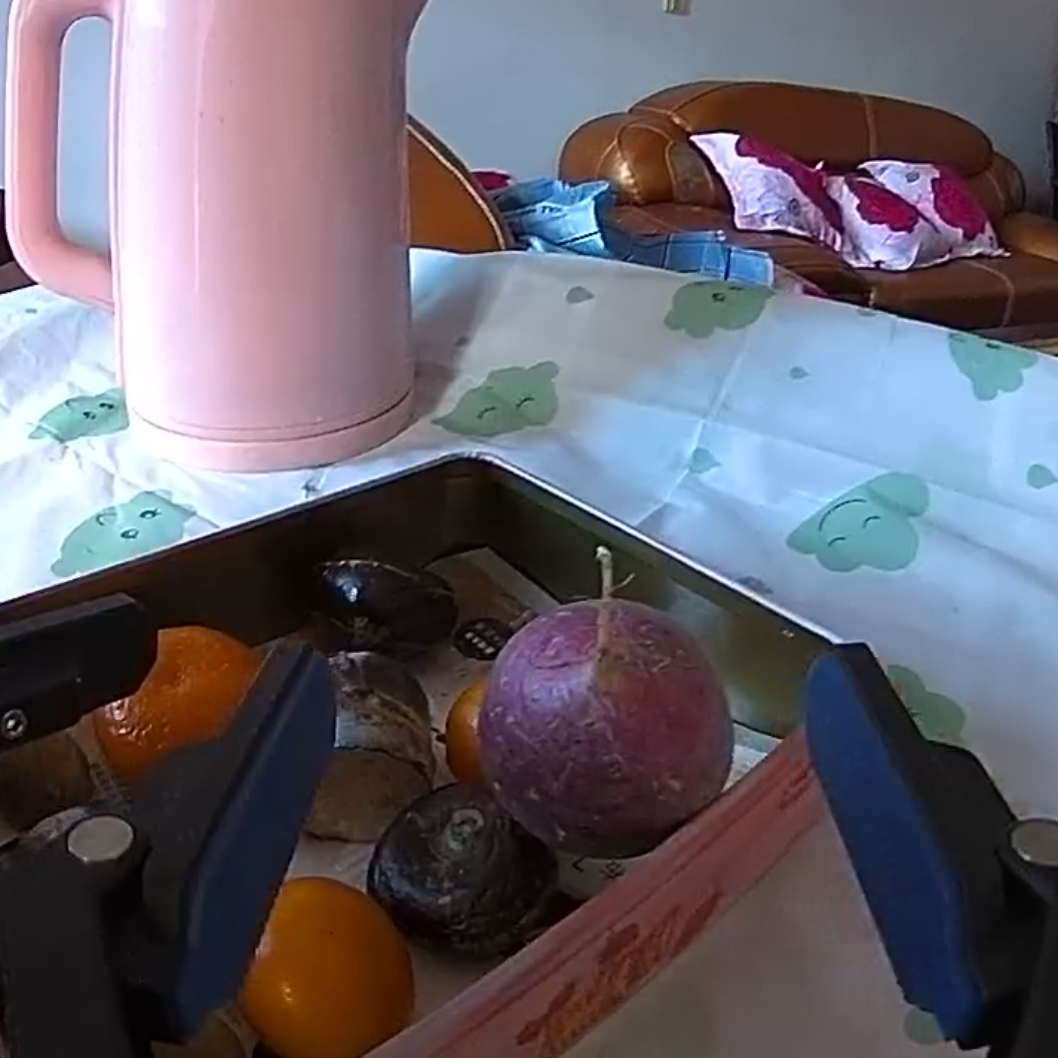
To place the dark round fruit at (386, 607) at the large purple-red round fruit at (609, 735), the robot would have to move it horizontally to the right in the image.
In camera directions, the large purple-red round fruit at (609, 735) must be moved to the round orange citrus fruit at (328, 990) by 0.048 m to the left, 0.043 m down and 0.020 m back.
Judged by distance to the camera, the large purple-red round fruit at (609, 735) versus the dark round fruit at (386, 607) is closer.
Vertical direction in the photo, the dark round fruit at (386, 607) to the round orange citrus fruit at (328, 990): down.
